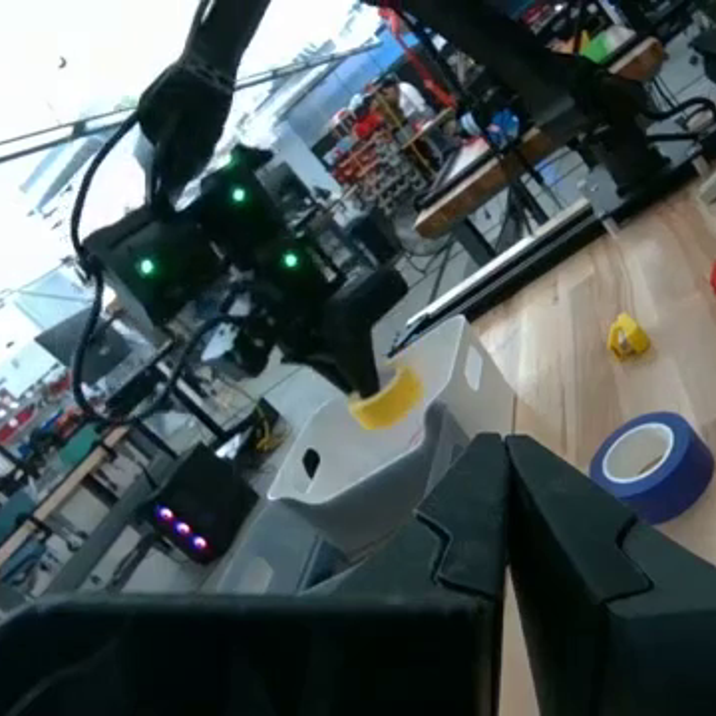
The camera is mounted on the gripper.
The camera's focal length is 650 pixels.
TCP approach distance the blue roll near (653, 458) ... 8 in
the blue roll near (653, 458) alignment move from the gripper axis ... right 4 in / down 4 in
